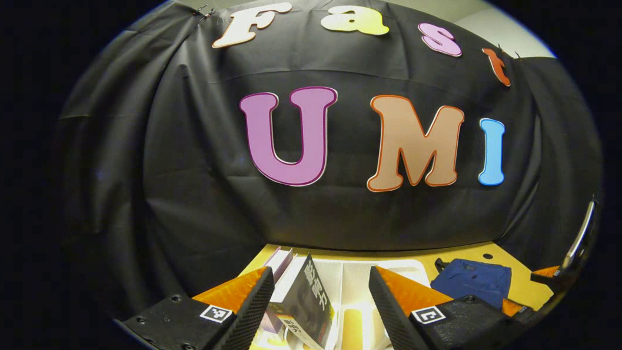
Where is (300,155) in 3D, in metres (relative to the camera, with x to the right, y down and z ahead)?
(-0.029, -0.066, 0.542)

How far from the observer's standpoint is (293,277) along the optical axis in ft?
0.83

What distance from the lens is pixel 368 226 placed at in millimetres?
598

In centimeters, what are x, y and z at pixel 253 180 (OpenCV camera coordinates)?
(-19.4, 2.1, 61.6)

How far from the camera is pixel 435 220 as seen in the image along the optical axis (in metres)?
0.54

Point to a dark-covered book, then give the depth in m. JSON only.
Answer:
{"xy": [306, 306], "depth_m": 0.245}

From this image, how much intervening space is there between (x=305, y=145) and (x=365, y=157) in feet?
0.57

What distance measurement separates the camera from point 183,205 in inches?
22.23

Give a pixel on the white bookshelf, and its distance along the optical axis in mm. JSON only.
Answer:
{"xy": [353, 276], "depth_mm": 361}

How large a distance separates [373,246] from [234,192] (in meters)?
0.56

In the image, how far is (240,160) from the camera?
1.978 feet

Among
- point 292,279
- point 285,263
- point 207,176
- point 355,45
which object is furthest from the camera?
point 207,176

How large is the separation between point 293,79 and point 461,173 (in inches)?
25.12

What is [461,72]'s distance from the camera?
377mm

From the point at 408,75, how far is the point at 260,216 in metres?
0.75

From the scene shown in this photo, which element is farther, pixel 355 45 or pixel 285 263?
pixel 355 45

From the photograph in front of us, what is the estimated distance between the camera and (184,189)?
0.57 meters

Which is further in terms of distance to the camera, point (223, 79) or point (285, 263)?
point (223, 79)

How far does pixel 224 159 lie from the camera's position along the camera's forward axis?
23.93 inches
